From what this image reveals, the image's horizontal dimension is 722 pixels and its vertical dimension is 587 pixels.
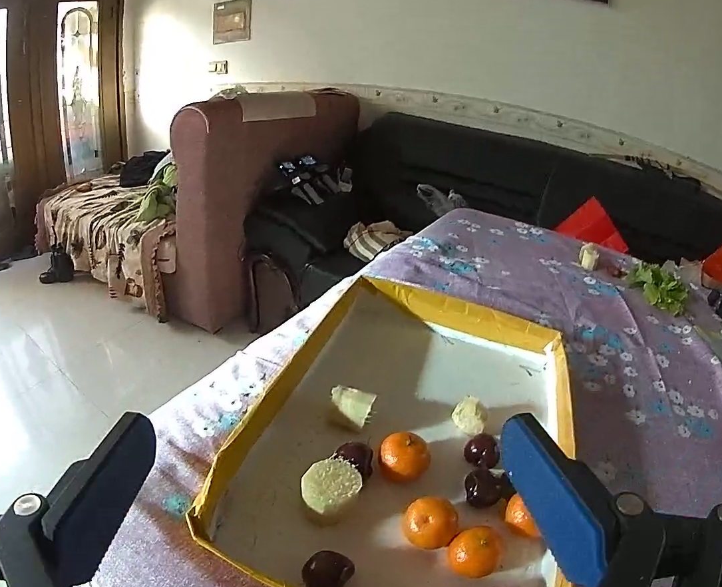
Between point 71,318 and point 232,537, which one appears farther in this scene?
point 71,318

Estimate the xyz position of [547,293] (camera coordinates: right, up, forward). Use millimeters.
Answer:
(278, 1, 566)

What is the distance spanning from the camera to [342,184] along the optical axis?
5.528 feet

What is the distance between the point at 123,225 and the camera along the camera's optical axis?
62.44 inches

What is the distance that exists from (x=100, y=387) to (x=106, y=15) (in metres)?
2.799

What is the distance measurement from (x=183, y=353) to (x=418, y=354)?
52.45 inches

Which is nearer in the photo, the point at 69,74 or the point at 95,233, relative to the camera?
the point at 95,233

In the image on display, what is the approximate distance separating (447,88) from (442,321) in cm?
166.0

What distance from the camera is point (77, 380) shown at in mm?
1269

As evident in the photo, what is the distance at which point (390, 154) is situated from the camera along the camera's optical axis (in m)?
1.717

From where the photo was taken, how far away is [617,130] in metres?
1.443

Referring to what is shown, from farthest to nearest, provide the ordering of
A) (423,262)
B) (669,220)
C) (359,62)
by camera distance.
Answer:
(359,62)
(669,220)
(423,262)

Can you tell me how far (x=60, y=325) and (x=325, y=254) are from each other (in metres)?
1.305

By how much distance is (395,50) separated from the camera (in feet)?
5.725

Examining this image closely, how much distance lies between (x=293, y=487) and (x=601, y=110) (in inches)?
73.74

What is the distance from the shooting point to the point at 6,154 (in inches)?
74.35

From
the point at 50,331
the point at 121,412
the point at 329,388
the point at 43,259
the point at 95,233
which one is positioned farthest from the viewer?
the point at 43,259

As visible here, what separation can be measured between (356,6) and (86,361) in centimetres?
208.2

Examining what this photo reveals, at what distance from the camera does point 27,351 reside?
1.344 meters

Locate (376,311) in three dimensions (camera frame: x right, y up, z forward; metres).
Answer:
(0.017, -0.019, 0.445)

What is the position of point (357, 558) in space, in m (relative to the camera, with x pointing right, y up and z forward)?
(0.001, -0.165, 0.217)

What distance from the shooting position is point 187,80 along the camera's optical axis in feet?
7.773
